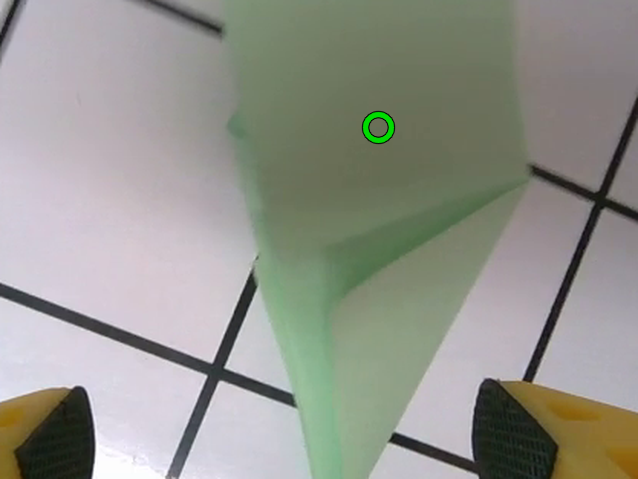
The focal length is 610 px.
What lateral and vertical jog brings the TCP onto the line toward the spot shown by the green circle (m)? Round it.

Relative to where the gripper currently aims, the spot shown by the green circle lies 0.03 metres to the right and 0.00 metres up.

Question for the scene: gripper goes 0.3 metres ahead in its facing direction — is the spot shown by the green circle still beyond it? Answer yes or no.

No.

